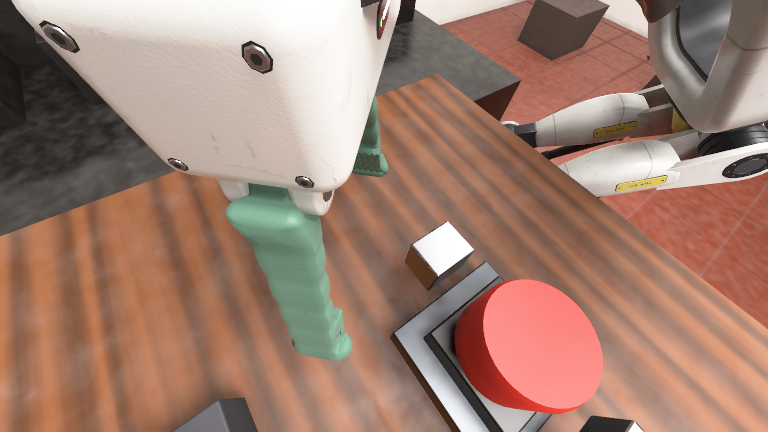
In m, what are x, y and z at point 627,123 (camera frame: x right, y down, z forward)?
(0.639, -0.243, 0.719)

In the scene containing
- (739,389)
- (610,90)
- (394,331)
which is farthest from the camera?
(610,90)

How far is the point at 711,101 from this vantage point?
466 millimetres

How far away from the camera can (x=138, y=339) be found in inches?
10.34

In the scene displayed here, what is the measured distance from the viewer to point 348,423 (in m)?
0.241

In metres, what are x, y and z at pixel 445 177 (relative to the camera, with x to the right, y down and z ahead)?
(0.090, -0.056, 0.401)

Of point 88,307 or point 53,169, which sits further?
point 53,169

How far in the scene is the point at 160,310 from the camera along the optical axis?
0.278m

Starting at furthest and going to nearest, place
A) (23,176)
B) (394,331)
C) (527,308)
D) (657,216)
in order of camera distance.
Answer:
1. (657,216)
2. (23,176)
3. (394,331)
4. (527,308)

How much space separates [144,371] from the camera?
0.250m

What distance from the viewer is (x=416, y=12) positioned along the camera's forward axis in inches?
58.65

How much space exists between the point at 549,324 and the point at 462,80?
1209mm

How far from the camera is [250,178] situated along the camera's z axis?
0.063 m

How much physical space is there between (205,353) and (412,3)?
1646mm

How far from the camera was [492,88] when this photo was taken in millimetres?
1161

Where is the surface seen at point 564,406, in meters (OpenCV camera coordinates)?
(0.106, 0.112, 0.161)

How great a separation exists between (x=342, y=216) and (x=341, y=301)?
108 mm

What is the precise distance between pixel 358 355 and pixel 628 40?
139.89 inches

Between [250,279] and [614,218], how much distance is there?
481 mm

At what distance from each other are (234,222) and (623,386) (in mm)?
381

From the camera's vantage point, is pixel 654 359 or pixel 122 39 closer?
pixel 122 39

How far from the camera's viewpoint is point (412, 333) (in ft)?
0.839

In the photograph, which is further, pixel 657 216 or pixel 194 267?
pixel 657 216
